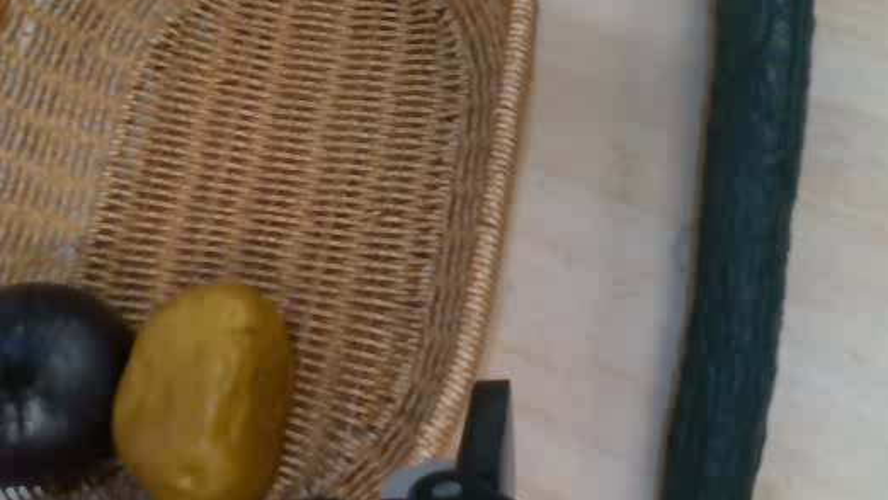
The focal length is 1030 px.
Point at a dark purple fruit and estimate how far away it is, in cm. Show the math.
Position in the image: (51, 381)
Edge pixels: (66, 286), (66, 485)
Size in the image = 485 - 286 = 199 px
Physical size ≈ 7.9 cm
Depth = focal length · physical size / size in the image = 1030 · 7.9 / 199 = 40.9 cm
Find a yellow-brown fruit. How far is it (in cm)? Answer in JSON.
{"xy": [206, 403], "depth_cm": 38.6}
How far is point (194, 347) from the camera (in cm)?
39.4
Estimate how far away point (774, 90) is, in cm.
39.6
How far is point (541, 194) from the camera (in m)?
0.434
